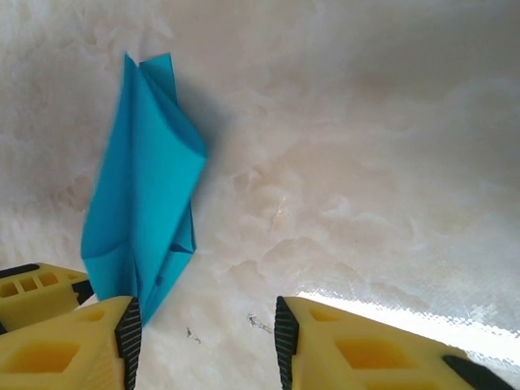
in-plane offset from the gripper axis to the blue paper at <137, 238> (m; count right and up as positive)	(-0.04, -0.06)
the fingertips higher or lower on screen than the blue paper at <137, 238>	lower
